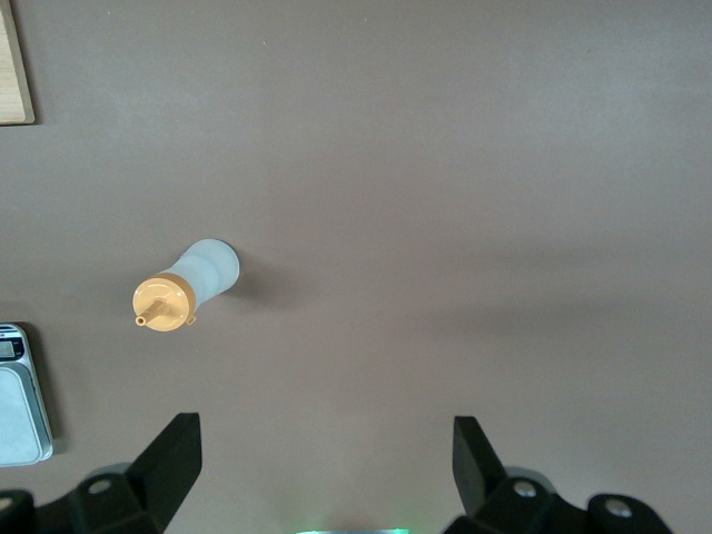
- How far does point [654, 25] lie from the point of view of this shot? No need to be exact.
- 0.49 m
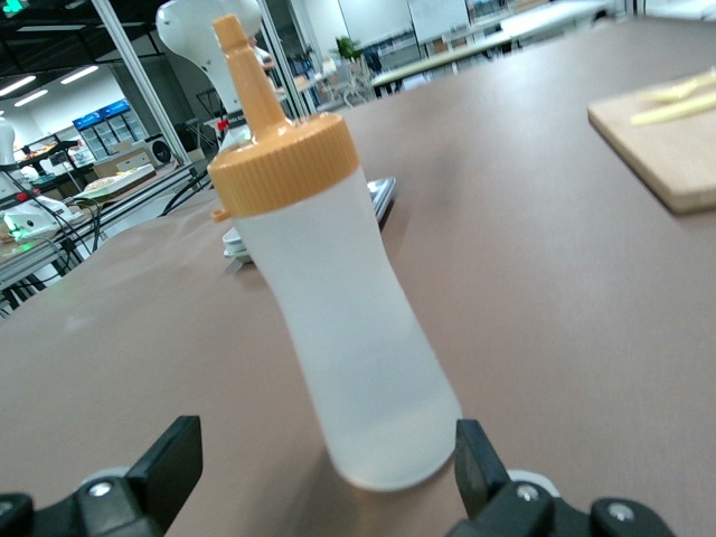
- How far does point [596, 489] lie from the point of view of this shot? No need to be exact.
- 0.17 m
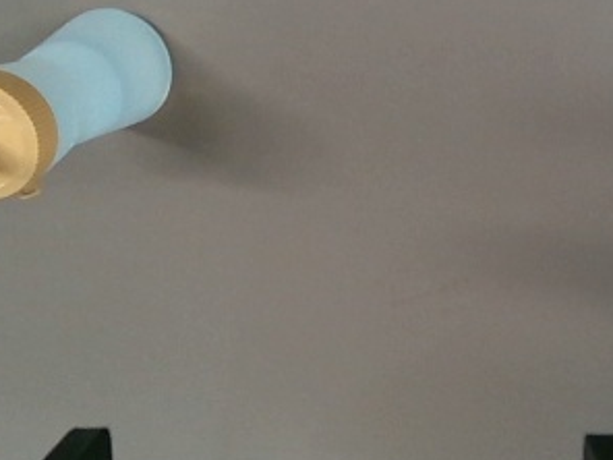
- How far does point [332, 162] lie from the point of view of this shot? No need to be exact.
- 0.50 m
